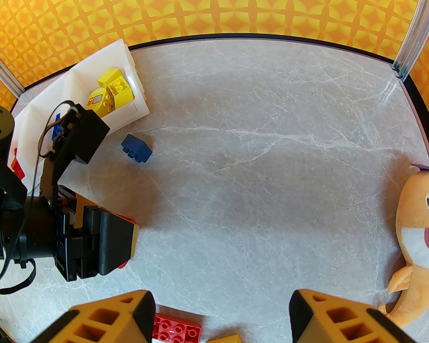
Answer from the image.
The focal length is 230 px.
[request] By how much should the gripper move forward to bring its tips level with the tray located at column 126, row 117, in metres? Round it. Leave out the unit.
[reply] 0.25
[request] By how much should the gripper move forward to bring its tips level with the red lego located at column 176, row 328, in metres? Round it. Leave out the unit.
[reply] 0.05
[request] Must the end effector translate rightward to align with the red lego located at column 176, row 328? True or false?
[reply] false
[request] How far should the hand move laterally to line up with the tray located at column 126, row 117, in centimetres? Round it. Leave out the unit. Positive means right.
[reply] -13
